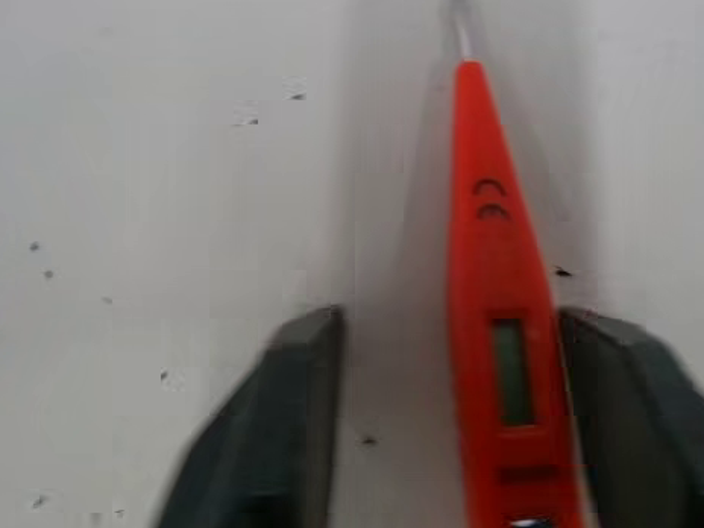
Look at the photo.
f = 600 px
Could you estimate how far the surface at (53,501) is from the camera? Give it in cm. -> It's roughly 9.4 centimetres from the lens.
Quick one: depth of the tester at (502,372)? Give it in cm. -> I'd estimate 9.2 centimetres.
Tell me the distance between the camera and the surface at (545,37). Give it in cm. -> It's about 11.8 centimetres away.
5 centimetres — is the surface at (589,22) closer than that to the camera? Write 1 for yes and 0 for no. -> 0
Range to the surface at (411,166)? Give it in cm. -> That's 10.9 centimetres.
